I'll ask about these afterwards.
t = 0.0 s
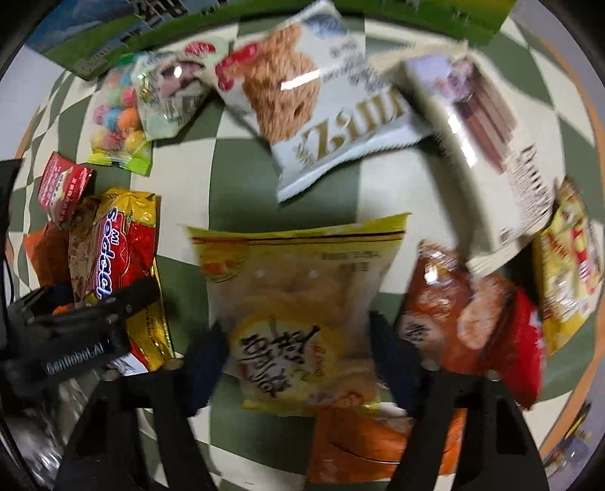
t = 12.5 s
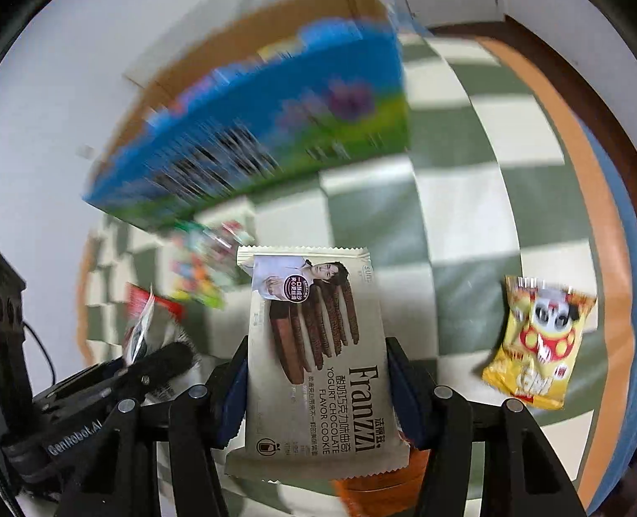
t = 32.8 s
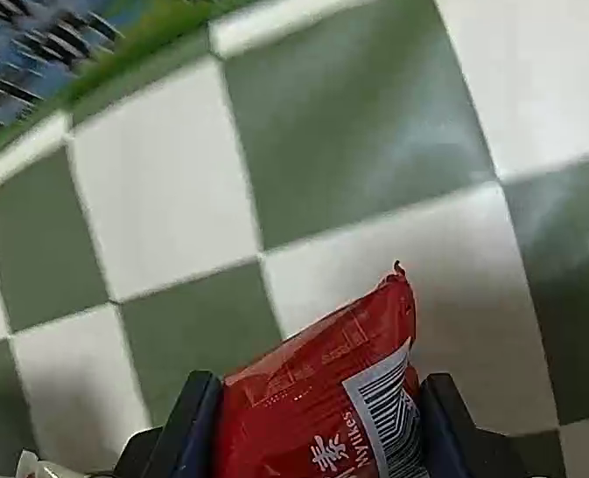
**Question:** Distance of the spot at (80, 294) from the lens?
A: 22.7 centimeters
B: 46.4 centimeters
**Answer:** A: 22.7 centimeters

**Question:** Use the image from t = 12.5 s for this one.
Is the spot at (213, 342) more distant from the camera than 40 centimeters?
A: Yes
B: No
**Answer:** B: No

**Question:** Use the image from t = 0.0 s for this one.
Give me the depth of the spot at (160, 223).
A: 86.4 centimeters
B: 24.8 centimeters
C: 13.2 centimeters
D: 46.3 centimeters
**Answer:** C: 13.2 centimeters

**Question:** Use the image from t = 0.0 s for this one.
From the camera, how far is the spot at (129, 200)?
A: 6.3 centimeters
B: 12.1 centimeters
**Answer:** B: 12.1 centimeters

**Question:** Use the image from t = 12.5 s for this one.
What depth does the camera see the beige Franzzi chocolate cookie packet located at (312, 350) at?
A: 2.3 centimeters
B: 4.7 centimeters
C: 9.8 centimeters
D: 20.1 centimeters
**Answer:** C: 9.8 centimeters

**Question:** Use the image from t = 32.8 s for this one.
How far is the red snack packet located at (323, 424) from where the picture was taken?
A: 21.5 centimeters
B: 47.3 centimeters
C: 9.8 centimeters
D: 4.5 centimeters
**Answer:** C: 9.8 centimeters

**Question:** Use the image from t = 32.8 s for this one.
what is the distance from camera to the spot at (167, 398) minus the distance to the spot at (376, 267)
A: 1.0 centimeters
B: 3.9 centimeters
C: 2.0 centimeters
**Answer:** B: 3.9 centimeters

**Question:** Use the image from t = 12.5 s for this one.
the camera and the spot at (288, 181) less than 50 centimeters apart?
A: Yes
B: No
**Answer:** A: Yes

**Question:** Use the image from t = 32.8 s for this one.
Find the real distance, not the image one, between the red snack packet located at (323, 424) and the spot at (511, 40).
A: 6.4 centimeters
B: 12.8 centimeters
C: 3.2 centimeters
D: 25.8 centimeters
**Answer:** B: 12.8 centimeters

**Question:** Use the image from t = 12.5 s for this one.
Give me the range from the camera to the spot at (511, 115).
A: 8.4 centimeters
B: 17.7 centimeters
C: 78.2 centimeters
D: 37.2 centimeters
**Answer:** B: 17.7 centimeters

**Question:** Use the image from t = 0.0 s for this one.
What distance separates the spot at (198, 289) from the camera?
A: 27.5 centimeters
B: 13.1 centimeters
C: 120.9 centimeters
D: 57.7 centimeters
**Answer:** B: 13.1 centimeters

